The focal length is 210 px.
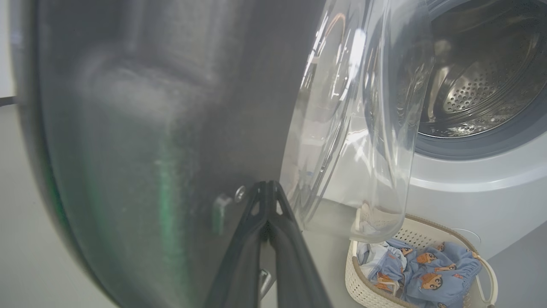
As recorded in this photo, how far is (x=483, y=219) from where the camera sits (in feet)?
1.535

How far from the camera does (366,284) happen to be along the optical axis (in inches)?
15.77

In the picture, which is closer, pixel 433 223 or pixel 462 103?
pixel 462 103

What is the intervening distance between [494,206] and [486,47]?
0.342m

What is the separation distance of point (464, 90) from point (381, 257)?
39.5 centimetres

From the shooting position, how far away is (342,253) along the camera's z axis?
22.58 inches

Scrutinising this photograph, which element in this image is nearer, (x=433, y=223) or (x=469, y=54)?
(x=469, y=54)

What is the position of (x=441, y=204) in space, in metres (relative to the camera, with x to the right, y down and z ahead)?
(0.405, 0.136, 0.494)

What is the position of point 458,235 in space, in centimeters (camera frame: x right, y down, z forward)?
(44.1, 20.8, 48.2)

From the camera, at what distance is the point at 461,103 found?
1.312ft

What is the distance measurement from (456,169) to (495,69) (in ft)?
0.707

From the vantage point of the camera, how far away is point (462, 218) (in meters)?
0.490

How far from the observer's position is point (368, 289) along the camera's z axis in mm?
405

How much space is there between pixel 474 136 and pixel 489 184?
11.6 centimetres

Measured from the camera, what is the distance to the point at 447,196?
475mm

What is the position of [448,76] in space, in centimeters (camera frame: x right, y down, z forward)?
(33.2, -13.3, 38.6)

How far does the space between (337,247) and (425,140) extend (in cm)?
35.6

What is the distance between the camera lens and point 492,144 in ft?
1.293

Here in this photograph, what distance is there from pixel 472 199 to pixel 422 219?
0.383 feet

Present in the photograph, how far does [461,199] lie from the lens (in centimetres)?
46.6

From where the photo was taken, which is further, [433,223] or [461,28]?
[433,223]
